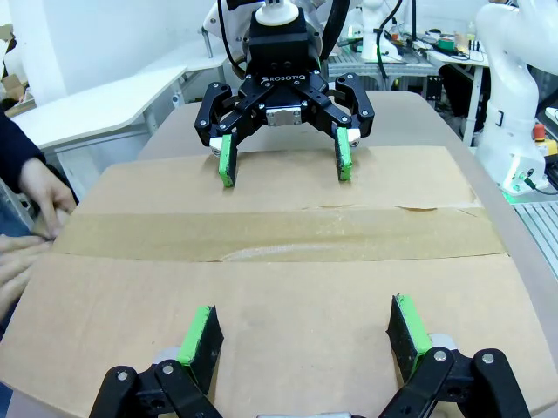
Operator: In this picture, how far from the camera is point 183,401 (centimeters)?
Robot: Roughly 7.7 centimeters.
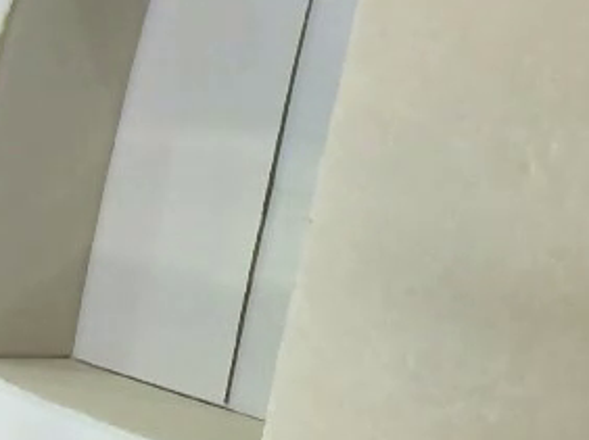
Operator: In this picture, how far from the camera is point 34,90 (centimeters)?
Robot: Roughly 41.2 centimeters.
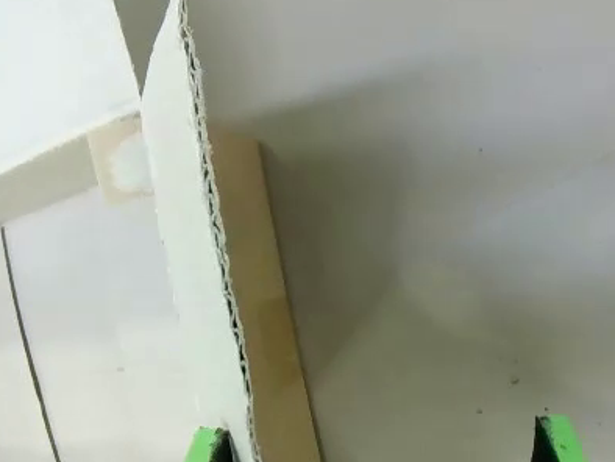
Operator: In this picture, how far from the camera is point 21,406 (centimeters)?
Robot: Roughly 39.7 centimeters.
